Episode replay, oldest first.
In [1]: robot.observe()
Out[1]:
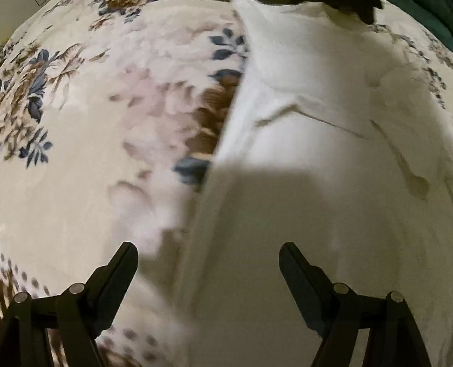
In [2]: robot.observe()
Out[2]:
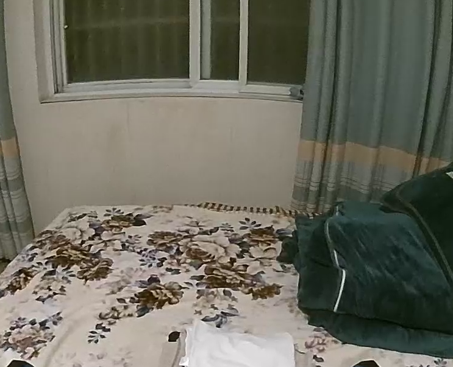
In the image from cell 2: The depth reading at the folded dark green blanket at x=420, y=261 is 96.1 centimeters.
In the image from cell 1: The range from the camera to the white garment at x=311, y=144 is 17.2 centimeters.
